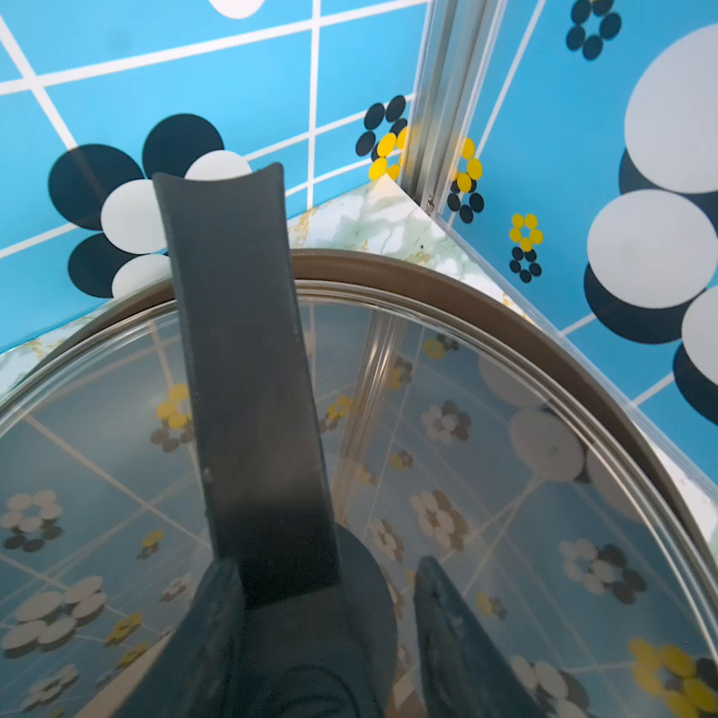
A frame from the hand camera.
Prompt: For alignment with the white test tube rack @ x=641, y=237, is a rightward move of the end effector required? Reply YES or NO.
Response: I don't see a white test tube rack.

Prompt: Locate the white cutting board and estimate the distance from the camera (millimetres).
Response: I can't spot any white cutting board.

